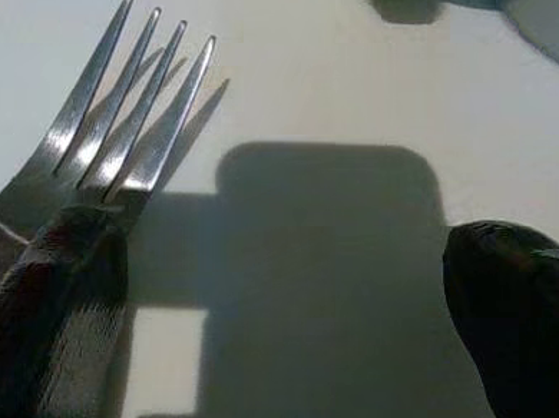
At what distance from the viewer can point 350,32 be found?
153 millimetres

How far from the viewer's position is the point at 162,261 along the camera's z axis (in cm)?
11.2

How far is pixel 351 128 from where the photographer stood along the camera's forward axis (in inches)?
5.35

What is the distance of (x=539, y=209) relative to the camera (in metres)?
0.13

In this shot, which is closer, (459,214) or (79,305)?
(79,305)

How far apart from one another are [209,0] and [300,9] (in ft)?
0.08

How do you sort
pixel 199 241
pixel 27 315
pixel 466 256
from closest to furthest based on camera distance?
pixel 27 315 < pixel 466 256 < pixel 199 241

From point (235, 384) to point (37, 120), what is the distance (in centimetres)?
6.8

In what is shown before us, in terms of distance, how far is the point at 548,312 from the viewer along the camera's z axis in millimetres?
75

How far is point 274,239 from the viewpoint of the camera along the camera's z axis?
117 mm

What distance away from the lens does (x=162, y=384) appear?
0.330 ft

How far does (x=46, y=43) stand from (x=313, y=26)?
2.64 inches

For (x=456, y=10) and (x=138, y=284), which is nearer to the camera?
(x=138, y=284)

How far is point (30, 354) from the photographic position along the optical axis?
6.3cm

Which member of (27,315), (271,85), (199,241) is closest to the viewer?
(27,315)

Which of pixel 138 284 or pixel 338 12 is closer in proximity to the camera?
pixel 138 284

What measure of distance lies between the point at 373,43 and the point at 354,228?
0.189 ft

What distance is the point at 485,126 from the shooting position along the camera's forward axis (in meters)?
0.14

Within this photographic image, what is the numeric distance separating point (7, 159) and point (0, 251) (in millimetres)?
20

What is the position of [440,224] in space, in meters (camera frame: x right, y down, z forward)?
(0.033, 0.003, 0.124)

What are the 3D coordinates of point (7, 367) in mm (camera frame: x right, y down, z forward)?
(-29, 17, 61)

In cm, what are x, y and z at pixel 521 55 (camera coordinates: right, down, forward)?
(6.4, -4.1, 15.8)

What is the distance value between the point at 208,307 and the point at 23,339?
4.8 centimetres
